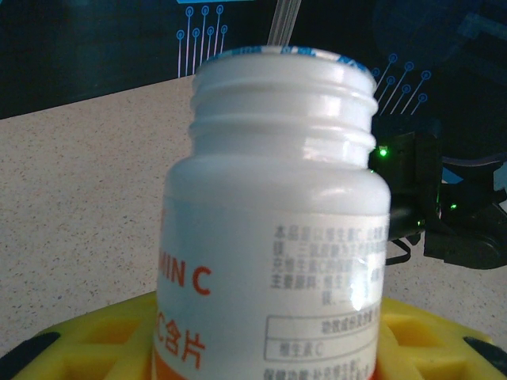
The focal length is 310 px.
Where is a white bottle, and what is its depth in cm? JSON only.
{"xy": [275, 221], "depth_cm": 4.8}
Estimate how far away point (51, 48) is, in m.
0.436
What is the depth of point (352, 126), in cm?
5.6
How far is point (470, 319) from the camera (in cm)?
37.7
